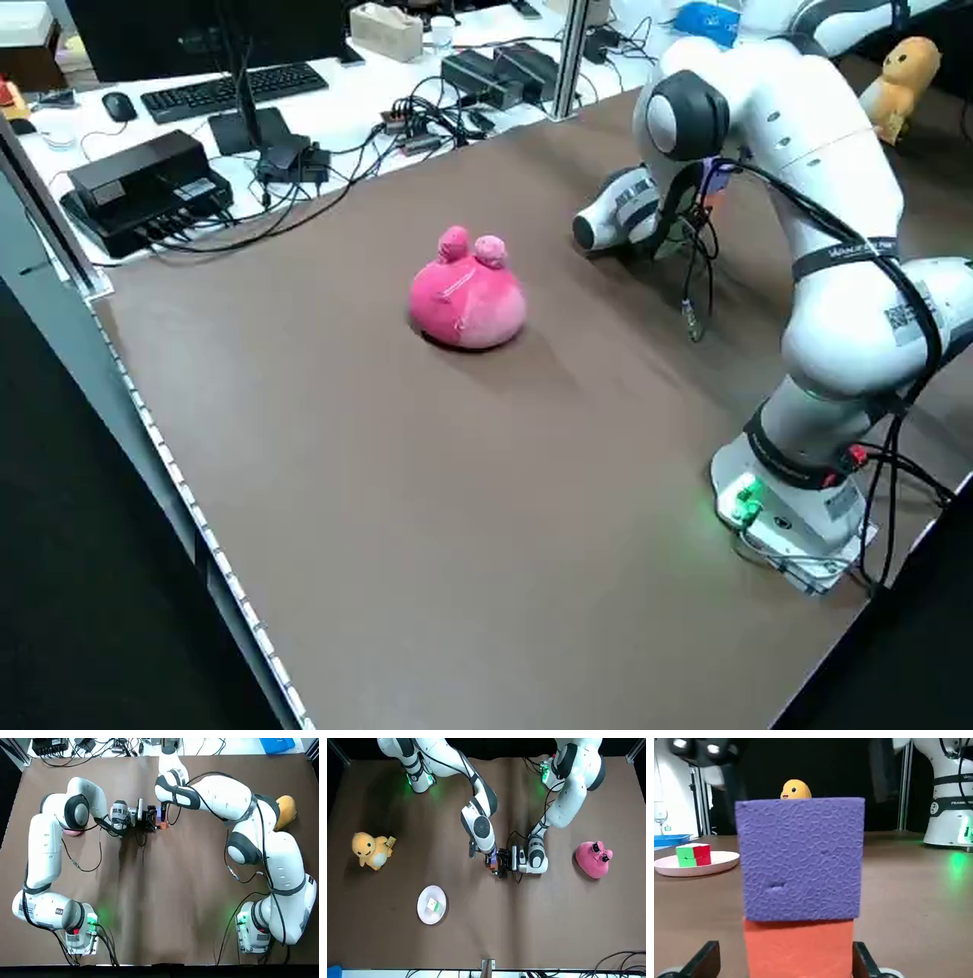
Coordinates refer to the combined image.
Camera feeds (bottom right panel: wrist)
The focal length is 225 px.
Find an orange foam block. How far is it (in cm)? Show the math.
Position in the image: (798, 961)
Edge pixels: (748, 962), (851, 962)
Size in the image = 851 - 748 = 103 px
Real size ≈ 5.8 cm
Depth = focal length * real size / size in the image = 225 * 5.8 / 103 = 12.7 cm
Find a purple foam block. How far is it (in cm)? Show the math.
Position in the image: (801, 860)
Edge pixels: (799, 800), (802, 920)
Size in the image = sqrt((802 - 799)^2 + (920 - 800)^2) = 120 px
Real size ≈ 5.9 cm
Depth = focal length * real size / size in the image = 225 * 5.9 / 120 = 11.1 cm
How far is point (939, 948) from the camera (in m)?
0.19
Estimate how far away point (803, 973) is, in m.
0.13
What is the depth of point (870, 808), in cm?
132.5
